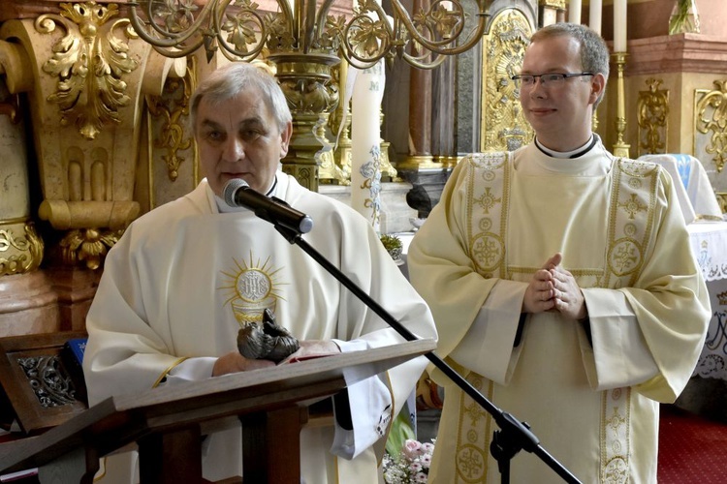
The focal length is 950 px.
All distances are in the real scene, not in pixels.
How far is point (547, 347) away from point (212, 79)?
1235 mm

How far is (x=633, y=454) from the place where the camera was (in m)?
2.82

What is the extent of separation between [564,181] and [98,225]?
1.77 m

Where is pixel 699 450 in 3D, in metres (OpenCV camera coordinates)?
(1.74, 1.08, 4.90)

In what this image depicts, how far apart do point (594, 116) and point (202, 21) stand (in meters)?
5.16

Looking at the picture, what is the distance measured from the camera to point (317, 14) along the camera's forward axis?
259cm

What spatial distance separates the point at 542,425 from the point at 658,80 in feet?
17.2

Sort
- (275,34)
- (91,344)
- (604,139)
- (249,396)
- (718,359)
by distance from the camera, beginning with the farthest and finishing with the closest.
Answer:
(604,139), (718,359), (275,34), (91,344), (249,396)

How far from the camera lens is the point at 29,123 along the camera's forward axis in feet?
11.5

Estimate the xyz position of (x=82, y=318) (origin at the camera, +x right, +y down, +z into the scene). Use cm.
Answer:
(-106, 29, 358)

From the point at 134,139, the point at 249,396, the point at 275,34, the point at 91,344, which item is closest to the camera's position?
the point at 249,396

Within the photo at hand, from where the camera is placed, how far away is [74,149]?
3.52m

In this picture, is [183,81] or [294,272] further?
[183,81]

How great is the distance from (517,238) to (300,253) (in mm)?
780

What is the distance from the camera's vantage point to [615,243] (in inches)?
110

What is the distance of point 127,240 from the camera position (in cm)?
234

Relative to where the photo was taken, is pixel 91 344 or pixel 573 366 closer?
pixel 91 344

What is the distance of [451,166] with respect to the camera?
5.72 metres

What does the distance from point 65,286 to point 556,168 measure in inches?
74.3

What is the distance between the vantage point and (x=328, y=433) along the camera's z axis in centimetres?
227

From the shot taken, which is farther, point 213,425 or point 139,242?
point 139,242

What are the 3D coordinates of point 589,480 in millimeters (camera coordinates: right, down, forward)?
(657, 693, 2748)

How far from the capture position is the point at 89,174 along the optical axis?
3.58 meters
